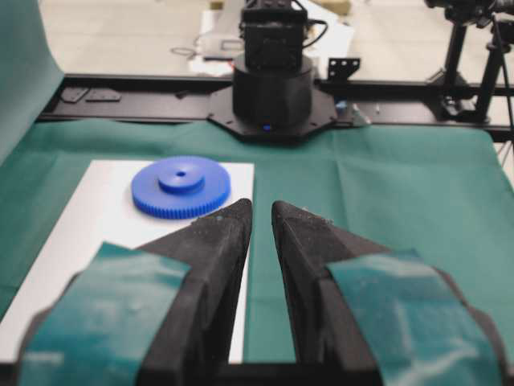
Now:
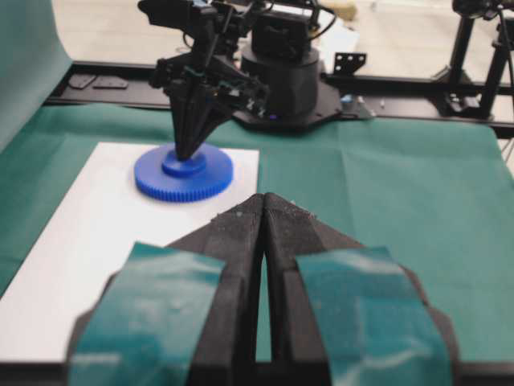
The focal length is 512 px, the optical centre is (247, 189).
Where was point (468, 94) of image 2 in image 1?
[464, 97]
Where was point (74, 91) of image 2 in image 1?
[67, 105]
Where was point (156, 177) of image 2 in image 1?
[153, 194]
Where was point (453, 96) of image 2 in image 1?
[448, 98]
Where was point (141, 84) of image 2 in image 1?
[135, 96]
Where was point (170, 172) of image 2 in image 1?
[167, 188]
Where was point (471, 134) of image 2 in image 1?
[468, 140]
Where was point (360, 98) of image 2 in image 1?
[354, 105]
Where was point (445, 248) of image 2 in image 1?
[443, 261]
